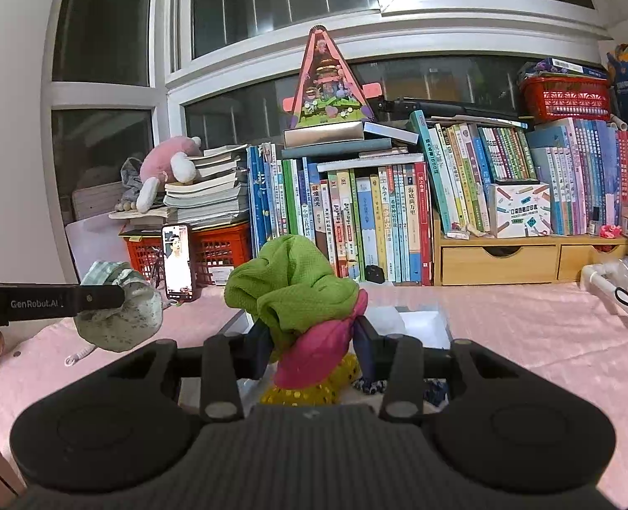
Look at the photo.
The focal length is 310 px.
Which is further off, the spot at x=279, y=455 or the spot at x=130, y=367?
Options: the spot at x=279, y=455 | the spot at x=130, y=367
the spot at x=130, y=367
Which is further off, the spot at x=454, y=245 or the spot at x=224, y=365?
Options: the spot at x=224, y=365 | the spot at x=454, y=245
the spot at x=454, y=245
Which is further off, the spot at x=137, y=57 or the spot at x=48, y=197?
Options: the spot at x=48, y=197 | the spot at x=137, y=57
the spot at x=137, y=57
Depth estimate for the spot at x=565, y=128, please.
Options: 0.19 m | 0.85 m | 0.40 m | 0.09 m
0.40 m
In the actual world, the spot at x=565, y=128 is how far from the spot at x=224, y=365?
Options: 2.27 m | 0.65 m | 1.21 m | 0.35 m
0.65 m
